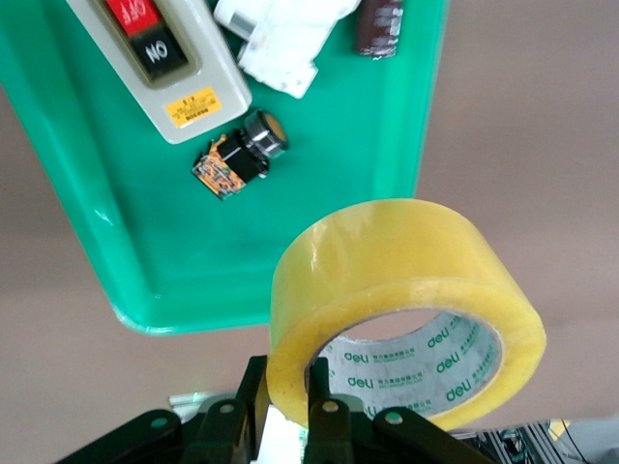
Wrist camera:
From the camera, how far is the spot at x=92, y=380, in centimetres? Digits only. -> 43.7
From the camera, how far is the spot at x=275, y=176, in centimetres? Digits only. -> 30.5
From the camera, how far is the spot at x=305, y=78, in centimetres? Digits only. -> 23.2
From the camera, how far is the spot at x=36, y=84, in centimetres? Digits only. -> 22.2
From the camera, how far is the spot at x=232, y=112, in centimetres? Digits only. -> 22.6
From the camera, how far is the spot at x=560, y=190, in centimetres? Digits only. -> 36.2
